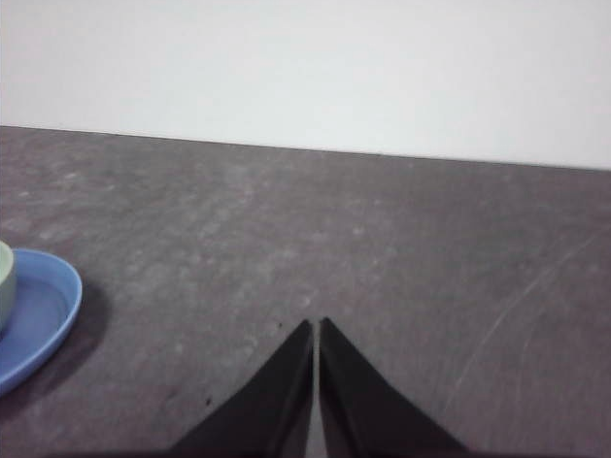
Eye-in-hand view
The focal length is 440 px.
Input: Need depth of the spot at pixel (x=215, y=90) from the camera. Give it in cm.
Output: around 72 centimetres
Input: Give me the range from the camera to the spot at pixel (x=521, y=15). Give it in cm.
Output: around 59 centimetres
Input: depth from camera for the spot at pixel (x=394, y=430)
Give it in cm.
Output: around 7 centimetres
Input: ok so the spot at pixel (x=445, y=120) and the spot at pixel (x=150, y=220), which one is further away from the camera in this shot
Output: the spot at pixel (x=445, y=120)
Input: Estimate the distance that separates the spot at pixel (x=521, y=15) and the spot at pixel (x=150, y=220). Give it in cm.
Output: around 55 centimetres
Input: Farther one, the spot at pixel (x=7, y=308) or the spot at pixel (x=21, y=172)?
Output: the spot at pixel (x=21, y=172)
